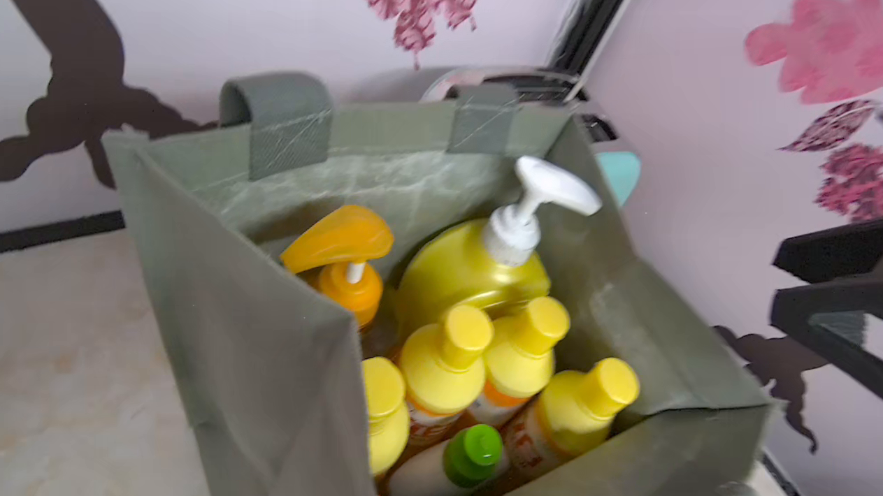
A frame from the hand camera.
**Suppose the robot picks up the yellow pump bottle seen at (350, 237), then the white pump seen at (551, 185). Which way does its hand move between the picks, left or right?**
right

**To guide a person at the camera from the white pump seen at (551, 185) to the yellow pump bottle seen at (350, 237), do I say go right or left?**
left

